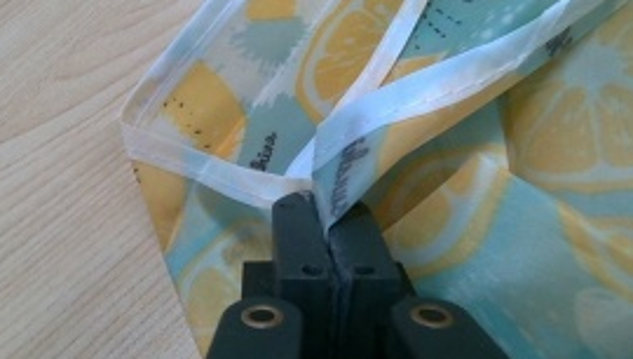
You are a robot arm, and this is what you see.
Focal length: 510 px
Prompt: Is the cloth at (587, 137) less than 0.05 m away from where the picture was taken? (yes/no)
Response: no

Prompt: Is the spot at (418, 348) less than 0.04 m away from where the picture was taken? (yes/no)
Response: no

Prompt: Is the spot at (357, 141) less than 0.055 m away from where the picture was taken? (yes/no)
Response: no

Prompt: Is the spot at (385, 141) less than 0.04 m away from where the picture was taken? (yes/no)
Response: no

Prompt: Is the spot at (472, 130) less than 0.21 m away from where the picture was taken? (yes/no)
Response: yes

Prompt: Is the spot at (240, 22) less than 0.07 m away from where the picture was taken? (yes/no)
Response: no

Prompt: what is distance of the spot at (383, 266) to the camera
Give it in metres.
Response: ~0.082 m

